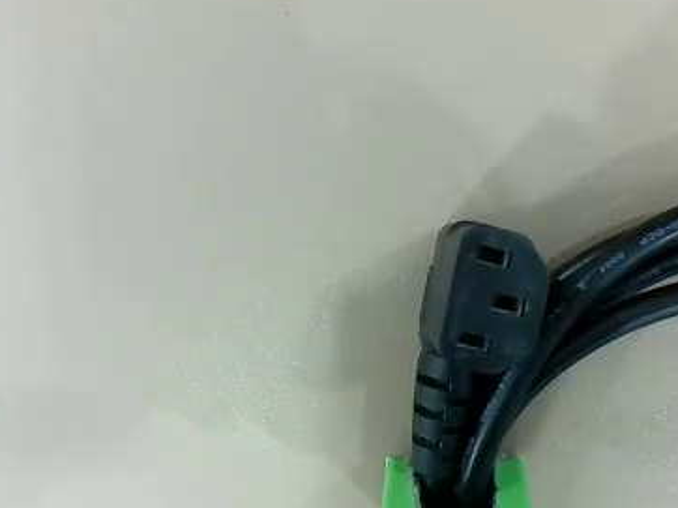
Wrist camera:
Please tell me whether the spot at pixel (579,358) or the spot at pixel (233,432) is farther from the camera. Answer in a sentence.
It's the spot at pixel (233,432).
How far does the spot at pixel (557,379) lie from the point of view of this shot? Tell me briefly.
Estimated at 142 mm.
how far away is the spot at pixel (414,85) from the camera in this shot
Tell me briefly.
About 136 mm from the camera.
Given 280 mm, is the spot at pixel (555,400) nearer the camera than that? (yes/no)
Yes.
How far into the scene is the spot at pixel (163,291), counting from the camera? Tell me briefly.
Maybe 155 mm.
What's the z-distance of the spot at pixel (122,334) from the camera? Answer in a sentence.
The depth is 159 mm.
